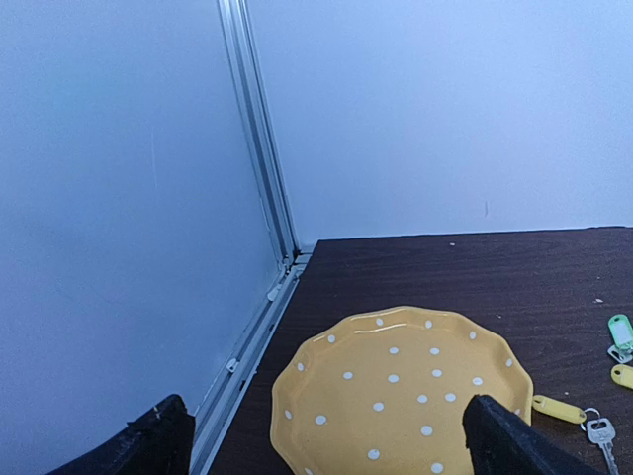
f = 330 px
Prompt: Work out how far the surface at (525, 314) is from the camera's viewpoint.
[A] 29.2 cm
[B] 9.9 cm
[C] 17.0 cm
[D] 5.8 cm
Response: [A]

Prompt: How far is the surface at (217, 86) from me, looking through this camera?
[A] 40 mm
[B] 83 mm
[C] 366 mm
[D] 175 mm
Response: [C]

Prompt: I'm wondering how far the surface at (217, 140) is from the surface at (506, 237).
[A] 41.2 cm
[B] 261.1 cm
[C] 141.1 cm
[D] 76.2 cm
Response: [A]

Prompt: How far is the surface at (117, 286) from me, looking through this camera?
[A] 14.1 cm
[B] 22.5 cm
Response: [B]

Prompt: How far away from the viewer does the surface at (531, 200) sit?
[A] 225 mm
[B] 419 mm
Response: [B]

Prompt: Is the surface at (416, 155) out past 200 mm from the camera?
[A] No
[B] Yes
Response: [B]

